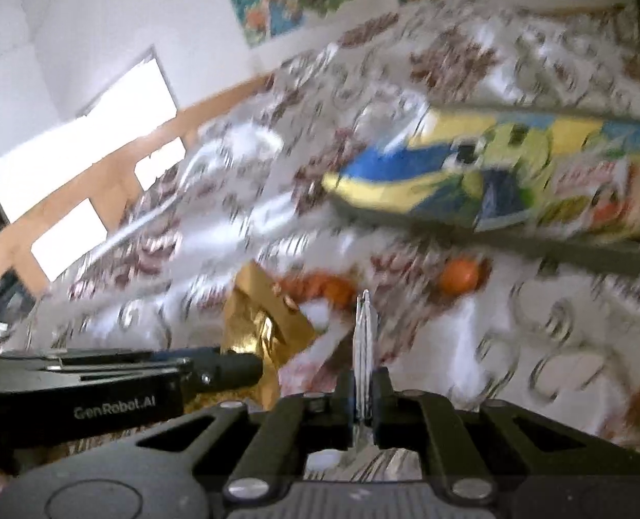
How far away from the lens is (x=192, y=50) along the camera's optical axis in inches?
51.68

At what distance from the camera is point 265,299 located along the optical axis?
0.212m

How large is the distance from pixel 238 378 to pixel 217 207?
41.0 centimetres

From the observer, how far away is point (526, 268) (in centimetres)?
29.3

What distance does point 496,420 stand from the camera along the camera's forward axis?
7.2 centimetres

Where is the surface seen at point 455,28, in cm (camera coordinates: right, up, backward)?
(23.7, 43.8, -58.4)

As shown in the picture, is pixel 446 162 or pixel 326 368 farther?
pixel 446 162

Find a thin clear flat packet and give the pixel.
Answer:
(364, 335)

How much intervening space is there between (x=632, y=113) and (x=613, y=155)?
0.629 ft

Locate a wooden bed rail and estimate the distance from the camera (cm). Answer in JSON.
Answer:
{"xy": [99, 196], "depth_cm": 61.6}

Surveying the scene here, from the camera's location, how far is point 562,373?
0.632 ft

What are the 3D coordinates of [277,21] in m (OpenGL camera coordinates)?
(-0.163, 0.807, -1.106)

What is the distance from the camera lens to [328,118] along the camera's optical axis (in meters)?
0.629

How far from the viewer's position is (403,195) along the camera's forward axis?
45.4 centimetres

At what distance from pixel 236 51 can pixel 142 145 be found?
30.49 inches

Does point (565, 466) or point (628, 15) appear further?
point (628, 15)

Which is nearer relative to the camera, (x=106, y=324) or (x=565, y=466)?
(x=565, y=466)

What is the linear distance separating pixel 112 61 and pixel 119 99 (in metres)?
0.218

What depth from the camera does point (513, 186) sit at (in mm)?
336
